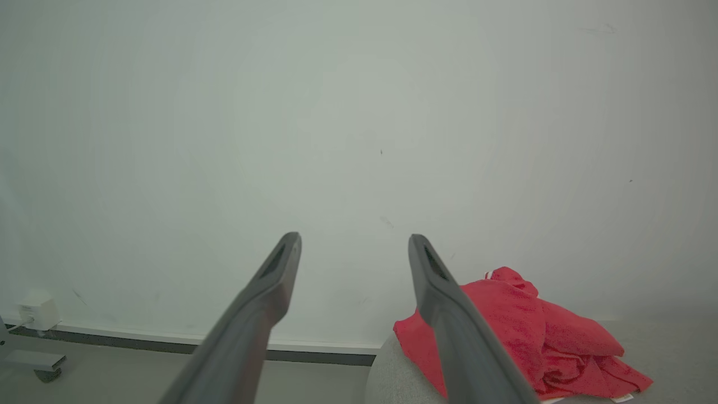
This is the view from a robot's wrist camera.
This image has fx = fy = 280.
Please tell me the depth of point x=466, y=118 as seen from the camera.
0.562 meters
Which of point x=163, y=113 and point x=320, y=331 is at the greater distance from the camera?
point x=320, y=331
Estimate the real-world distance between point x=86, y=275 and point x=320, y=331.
0.692 meters
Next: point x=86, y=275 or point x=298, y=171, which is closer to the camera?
point x=298, y=171
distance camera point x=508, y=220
0.627 meters
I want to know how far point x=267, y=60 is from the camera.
0.553 meters
